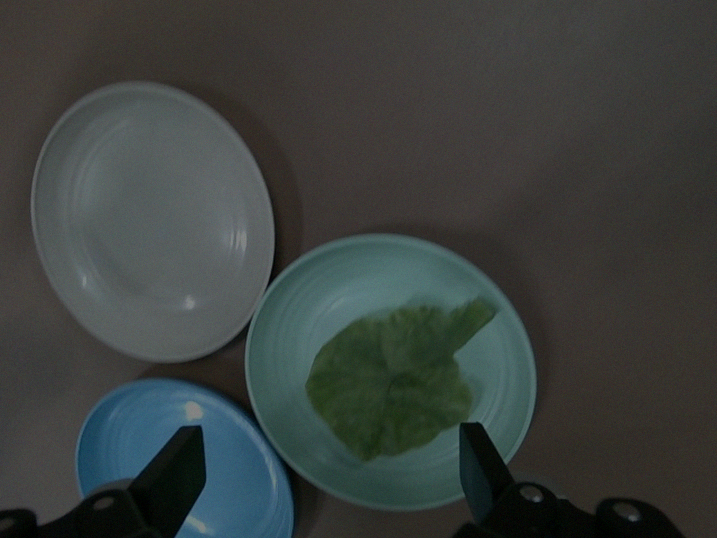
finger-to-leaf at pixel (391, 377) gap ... 12.6cm
